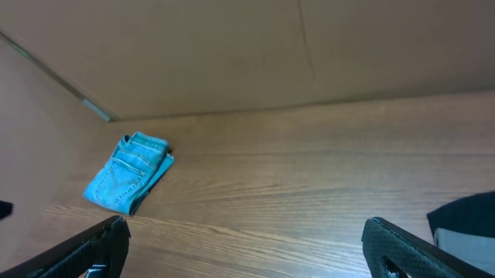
Q: How far does the denim @ [140, 161] lie from the point of view of this shot?
A: approx. 76.4 centimeters
Q: Before I do anything, I need to know how wide the denim @ [140, 161] is.
A: approx. 24.7 centimeters
